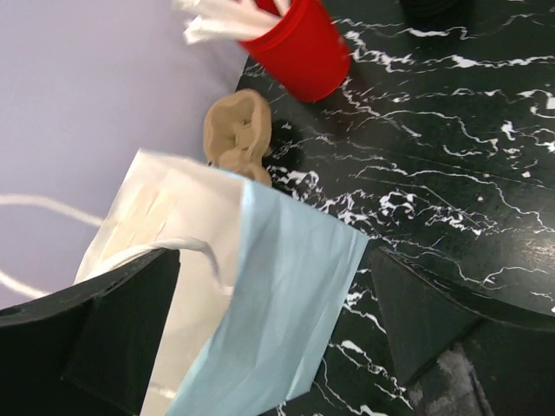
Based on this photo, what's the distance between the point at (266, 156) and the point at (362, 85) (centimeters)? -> 17.4 centimeters
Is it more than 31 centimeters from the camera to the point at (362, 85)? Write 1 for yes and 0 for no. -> 1
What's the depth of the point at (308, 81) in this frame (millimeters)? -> 460 millimeters
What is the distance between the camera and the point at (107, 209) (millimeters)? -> 470 millimeters
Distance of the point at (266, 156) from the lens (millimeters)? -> 529 millimeters
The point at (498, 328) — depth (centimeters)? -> 6.6 centimeters
